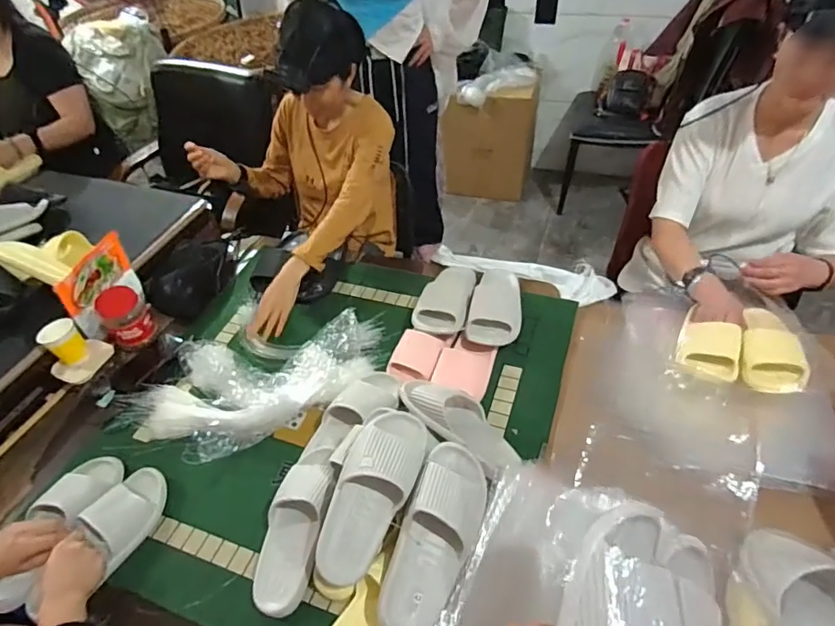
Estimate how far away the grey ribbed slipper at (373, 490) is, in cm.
75.8
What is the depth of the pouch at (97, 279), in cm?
112.6
